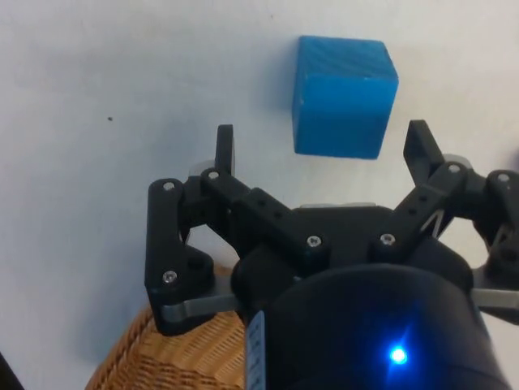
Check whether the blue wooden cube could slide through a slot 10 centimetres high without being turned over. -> yes
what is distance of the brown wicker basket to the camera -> approximately 47 centimetres
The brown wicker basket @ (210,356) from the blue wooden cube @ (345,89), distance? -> approximately 31 centimetres
